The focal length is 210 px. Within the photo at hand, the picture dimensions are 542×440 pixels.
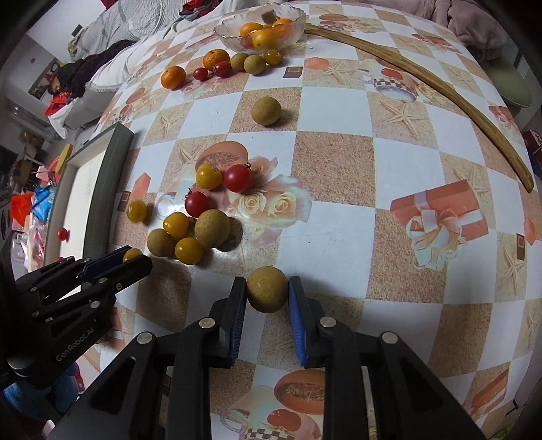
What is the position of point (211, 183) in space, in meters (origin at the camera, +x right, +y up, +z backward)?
(-0.044, 0.038, -0.161)

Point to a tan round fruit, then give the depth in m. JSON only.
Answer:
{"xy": [266, 289], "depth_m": 0.107}

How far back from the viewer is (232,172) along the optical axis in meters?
0.151

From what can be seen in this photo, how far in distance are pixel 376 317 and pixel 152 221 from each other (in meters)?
0.212

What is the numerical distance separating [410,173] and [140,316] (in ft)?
0.906

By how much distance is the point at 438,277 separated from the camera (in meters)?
0.110

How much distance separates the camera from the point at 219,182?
16.6 centimetres

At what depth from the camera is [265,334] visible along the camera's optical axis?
136 mm

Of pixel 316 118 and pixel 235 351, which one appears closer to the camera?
pixel 235 351

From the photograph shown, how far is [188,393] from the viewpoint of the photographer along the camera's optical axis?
4.1cm

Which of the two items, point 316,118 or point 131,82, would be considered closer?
point 316,118

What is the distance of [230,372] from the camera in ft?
0.444

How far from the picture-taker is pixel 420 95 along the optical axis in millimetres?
139

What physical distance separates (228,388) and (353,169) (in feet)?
0.659

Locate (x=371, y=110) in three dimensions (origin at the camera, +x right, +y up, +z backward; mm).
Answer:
(97, 111, -150)

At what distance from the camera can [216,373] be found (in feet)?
0.450

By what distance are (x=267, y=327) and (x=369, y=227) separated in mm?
101

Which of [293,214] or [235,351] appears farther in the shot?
[293,214]

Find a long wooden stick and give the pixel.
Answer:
[435,82]
